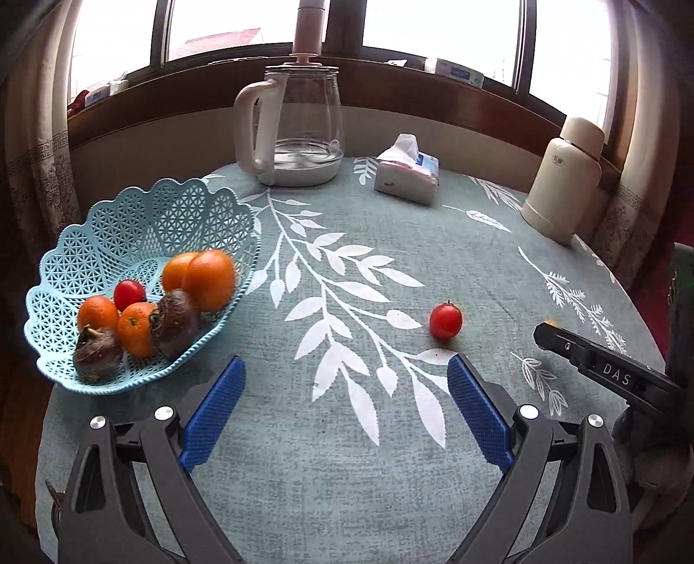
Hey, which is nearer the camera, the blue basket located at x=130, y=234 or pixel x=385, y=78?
The blue basket located at x=130, y=234.
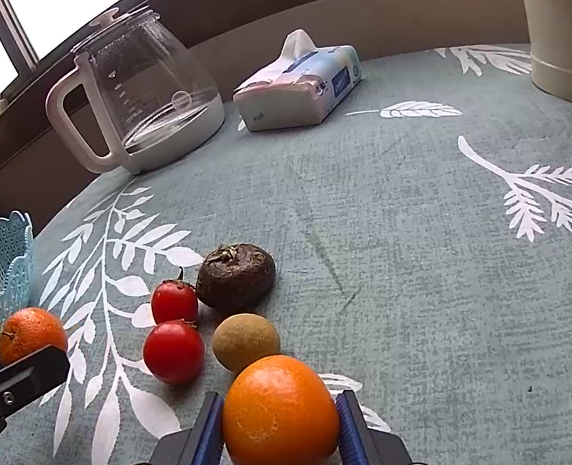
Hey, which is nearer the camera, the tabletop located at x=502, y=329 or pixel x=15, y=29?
The tabletop located at x=502, y=329.
